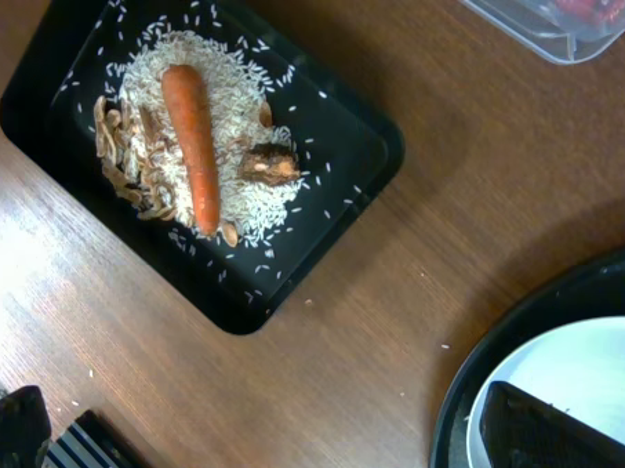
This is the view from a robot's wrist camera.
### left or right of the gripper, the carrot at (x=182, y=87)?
Left, that's it.

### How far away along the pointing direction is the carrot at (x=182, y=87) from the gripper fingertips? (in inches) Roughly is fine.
10 in or so.

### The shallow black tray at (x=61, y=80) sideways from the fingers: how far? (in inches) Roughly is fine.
Should be 7 in to the left.

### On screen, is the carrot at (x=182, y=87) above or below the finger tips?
The carrot at (x=182, y=87) appears above the finger tips in the 2D image.

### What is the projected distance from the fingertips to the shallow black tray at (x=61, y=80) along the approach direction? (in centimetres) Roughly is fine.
Approx. 32 cm.

